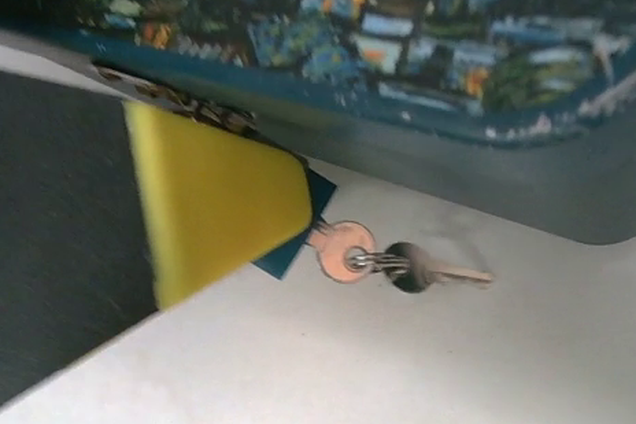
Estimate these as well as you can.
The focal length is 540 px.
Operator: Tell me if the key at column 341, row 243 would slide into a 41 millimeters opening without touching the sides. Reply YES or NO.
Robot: YES
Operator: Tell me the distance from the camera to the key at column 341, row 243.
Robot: Maybe 160 millimeters.
